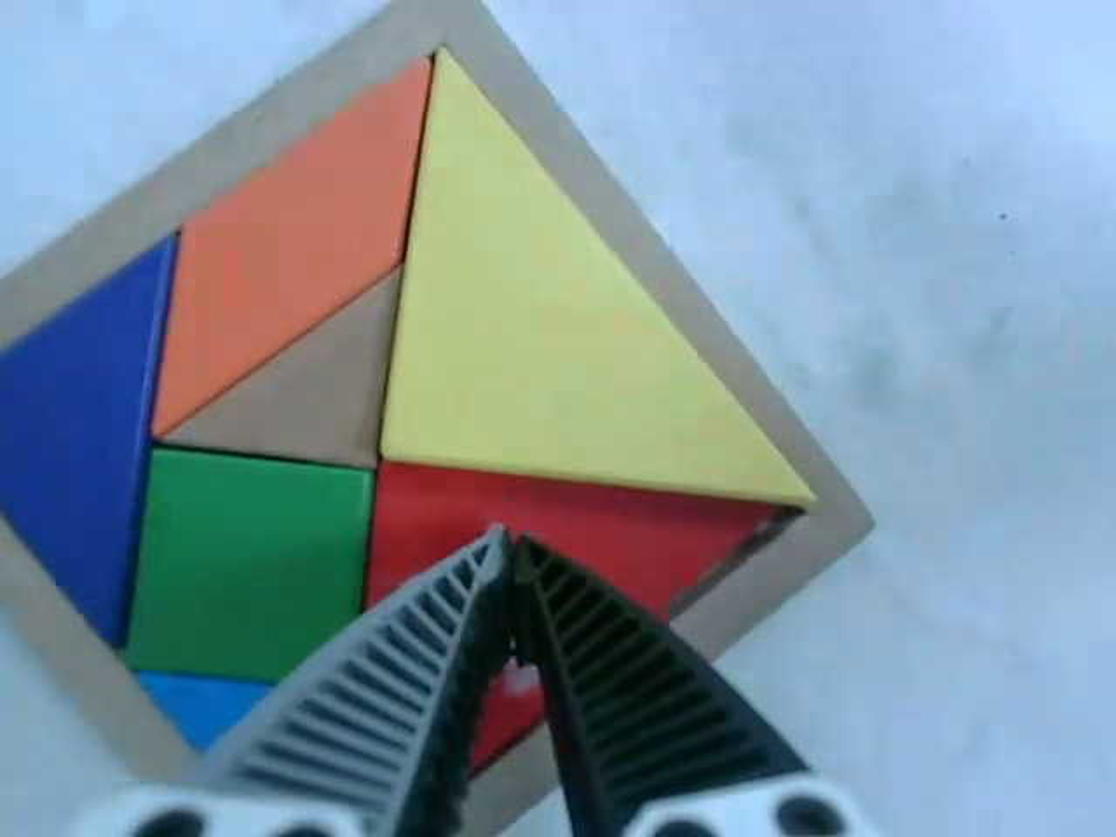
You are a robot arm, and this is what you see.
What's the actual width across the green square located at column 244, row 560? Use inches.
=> 1.4 in
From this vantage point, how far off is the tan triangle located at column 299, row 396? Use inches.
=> 5.0 in
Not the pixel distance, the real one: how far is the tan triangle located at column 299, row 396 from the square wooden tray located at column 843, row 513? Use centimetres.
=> 9.1 cm
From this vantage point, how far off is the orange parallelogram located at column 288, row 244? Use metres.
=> 0.126 m
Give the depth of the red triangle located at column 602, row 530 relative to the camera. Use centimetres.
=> 13.1 cm
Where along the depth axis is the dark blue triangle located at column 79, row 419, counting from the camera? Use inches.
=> 4.9 in
